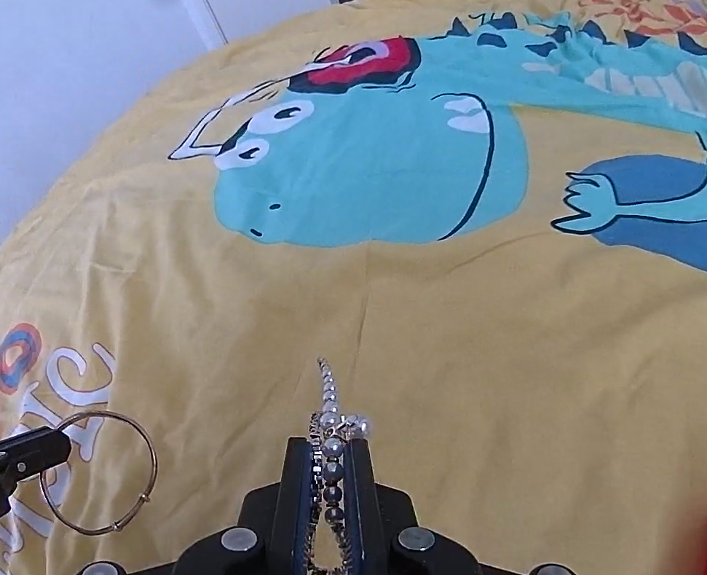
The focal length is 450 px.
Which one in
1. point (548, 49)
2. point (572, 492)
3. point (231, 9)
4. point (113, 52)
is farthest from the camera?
point (231, 9)

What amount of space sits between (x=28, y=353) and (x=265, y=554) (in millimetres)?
447

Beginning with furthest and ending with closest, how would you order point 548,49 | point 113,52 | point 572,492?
point 113,52 → point 548,49 → point 572,492

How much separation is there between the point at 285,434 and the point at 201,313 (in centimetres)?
13.8

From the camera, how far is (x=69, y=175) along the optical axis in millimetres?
781

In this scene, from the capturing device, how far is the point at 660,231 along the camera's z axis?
0.855 ft

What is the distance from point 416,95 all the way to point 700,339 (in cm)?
38.8

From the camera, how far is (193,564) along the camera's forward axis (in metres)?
0.06

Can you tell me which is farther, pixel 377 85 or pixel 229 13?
pixel 229 13

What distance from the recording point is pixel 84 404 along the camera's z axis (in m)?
0.31

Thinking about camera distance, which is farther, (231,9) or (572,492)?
(231,9)

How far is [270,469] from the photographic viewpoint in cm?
24.0

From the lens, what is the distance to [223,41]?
2.01 metres

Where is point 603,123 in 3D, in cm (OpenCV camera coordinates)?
(23.3, -15.8, 35.4)

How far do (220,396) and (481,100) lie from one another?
0.38 meters

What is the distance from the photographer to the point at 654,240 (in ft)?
0.84

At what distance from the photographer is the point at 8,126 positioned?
117.4 cm

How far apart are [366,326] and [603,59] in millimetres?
463

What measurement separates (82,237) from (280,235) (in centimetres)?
31.1

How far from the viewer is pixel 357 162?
413 mm

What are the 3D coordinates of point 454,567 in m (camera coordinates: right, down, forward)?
(0.019, 0.049, 0.067)

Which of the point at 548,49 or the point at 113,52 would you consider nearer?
the point at 548,49

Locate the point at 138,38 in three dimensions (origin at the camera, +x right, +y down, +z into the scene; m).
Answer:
(-0.942, -1.165, 1.654)
